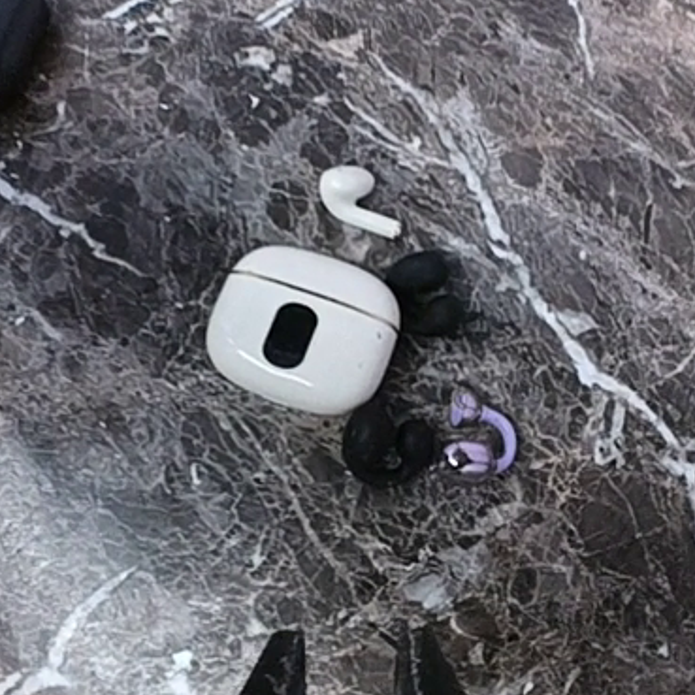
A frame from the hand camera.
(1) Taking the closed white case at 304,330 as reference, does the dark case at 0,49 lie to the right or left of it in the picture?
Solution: left
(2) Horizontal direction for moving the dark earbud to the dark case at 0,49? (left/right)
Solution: left
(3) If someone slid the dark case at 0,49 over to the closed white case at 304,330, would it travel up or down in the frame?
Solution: down
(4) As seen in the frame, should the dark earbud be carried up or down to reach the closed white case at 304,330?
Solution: up
